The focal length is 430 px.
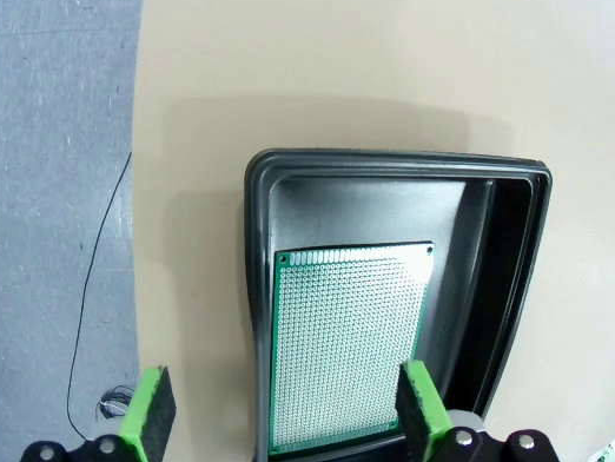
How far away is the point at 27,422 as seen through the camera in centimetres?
105.5

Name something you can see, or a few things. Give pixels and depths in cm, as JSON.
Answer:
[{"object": "shallow black plastic tray", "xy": [398, 163], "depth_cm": 14.5}]

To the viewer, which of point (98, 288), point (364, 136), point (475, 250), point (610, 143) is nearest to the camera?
point (364, 136)

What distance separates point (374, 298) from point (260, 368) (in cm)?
7.0

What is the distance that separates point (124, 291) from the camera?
104.3 centimetres

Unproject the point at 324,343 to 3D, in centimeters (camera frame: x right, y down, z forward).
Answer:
(0.9, 5.4, 20.0)

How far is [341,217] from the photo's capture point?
7.09 inches

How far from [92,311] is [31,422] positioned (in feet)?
1.65

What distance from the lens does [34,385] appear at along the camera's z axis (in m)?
1.03

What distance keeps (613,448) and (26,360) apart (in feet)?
5.06

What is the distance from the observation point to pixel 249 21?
145 mm

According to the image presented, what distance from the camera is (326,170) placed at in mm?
141

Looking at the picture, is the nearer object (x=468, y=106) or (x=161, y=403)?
(x=161, y=403)

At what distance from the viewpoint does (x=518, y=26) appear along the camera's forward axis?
0.603ft

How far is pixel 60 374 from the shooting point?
1050 millimetres

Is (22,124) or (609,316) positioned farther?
(22,124)

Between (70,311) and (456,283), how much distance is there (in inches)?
42.65

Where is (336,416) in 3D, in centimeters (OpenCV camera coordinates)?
(1.7, 10.3, 22.0)
